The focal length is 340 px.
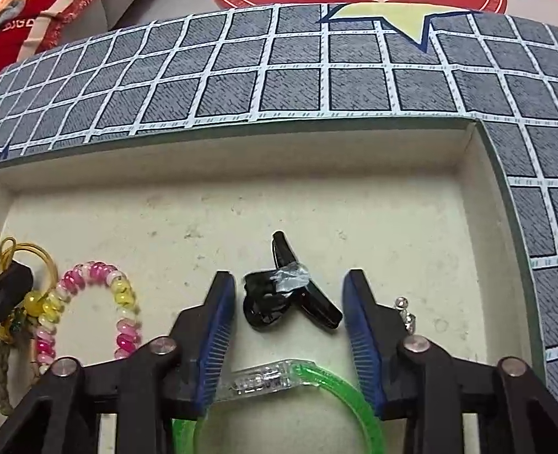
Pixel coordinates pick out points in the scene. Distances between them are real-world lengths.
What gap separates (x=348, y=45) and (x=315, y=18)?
47mm

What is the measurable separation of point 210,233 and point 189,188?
0.090 ft

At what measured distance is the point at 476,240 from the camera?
0.417 feet

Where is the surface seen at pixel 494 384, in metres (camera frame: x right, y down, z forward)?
(0.051, 0.039, 0.063)

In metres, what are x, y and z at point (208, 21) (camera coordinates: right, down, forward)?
(-0.061, -0.170, 0.242)

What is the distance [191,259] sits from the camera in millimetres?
147

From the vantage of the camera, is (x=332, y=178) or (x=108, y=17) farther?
(x=108, y=17)

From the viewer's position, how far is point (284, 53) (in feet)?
0.670

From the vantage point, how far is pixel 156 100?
0.204 metres

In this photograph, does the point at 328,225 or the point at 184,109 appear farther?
the point at 184,109

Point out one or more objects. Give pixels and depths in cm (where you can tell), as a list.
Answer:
- black hair clip (285, 294): 11.5 cm
- green bangle (366, 432)

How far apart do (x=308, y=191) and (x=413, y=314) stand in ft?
0.232

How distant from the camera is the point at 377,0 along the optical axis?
416 millimetres

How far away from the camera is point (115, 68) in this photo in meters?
0.239

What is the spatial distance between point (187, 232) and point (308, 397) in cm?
8.9

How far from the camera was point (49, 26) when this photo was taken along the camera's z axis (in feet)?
2.441

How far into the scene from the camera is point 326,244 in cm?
14.1

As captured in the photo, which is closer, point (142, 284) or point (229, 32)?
point (142, 284)
